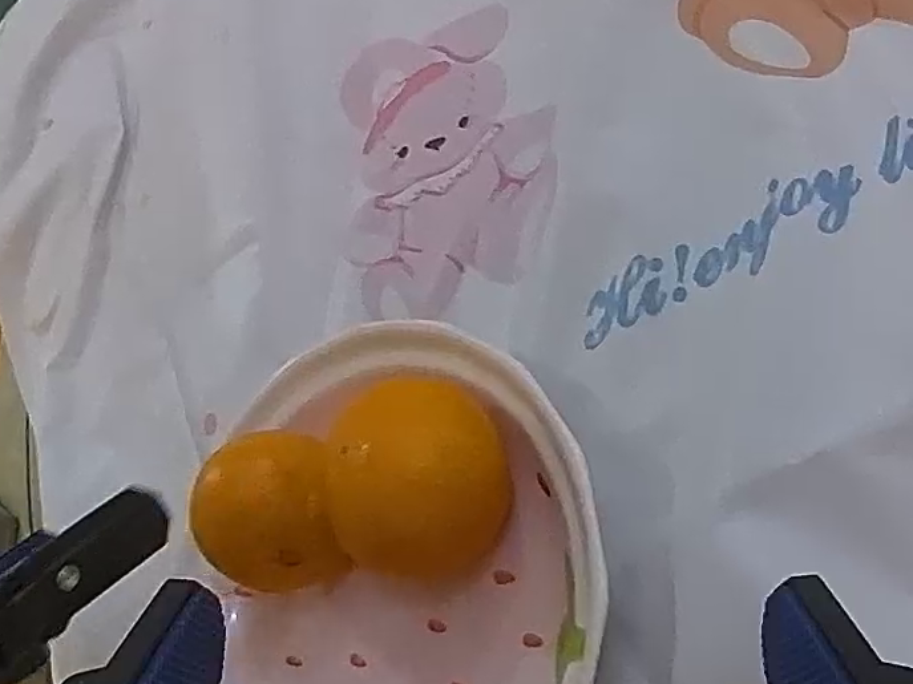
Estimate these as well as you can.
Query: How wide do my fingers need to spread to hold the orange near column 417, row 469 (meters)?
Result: 0.056 m
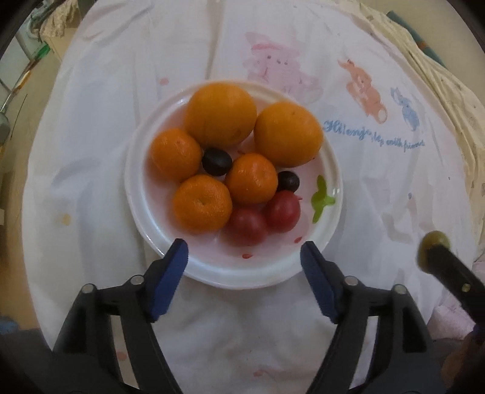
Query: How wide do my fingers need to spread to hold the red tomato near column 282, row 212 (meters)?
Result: 0.030 m
